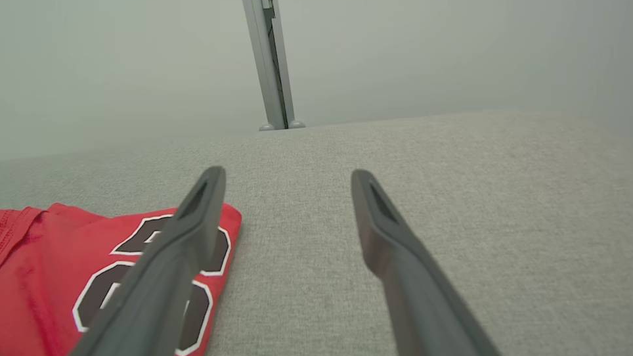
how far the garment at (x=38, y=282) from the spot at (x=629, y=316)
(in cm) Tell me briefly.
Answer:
Looks like 35.2 centimeters.
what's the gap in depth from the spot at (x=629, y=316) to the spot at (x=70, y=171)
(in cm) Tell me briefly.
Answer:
Estimated 20.6 centimeters.
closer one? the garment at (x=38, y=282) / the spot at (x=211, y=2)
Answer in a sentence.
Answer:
The closer one is the garment at (x=38, y=282).
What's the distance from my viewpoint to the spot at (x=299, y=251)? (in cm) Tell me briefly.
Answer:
23.7 centimeters from the camera.
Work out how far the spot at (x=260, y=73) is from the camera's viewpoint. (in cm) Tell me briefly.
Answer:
Close to 66.3 centimeters.
